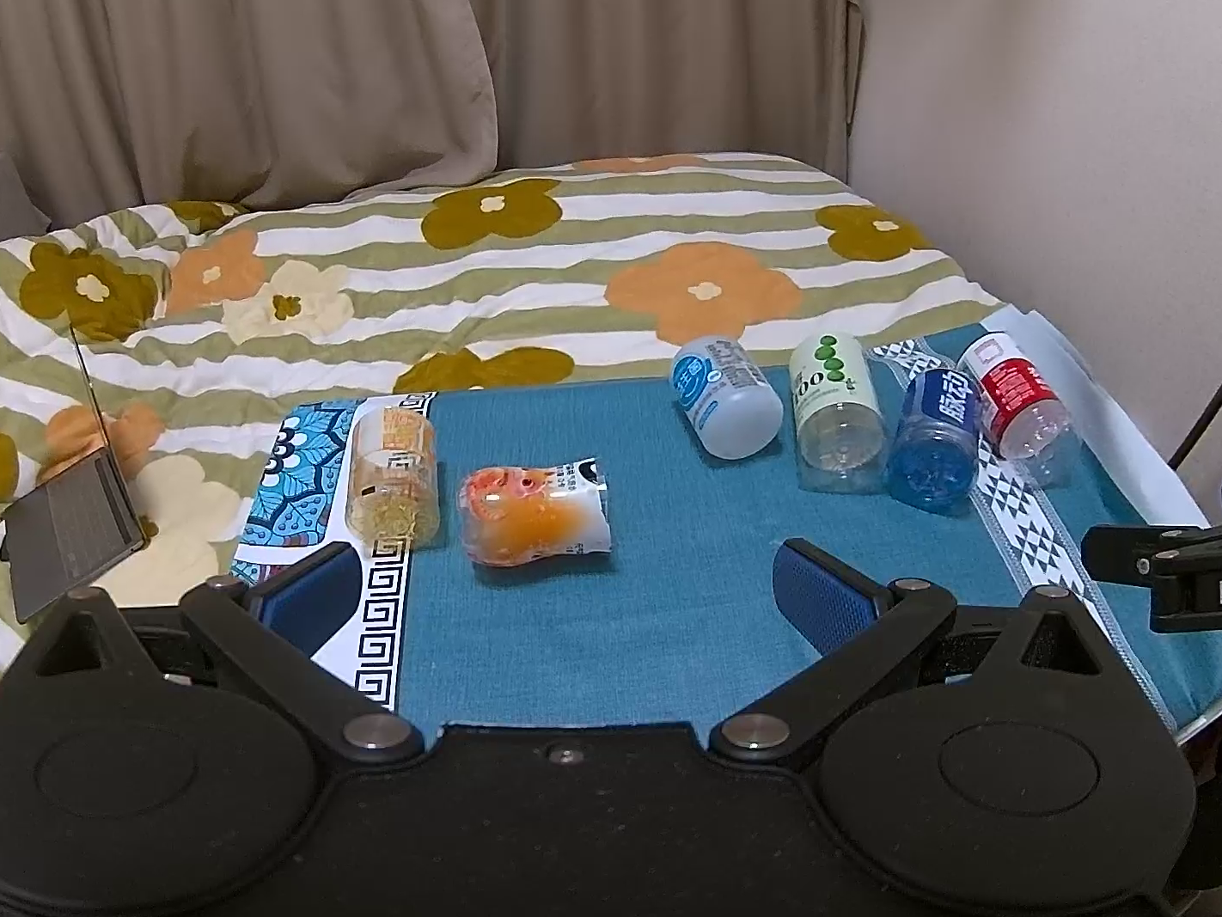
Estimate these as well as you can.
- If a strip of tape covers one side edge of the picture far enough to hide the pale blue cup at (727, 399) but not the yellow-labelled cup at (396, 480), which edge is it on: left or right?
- Right.
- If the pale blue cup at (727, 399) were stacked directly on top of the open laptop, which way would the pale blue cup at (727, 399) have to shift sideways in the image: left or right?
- Left.
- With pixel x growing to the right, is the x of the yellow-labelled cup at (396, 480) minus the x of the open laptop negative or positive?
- Positive.
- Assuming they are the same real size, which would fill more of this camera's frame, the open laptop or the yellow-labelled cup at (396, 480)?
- The yellow-labelled cup.
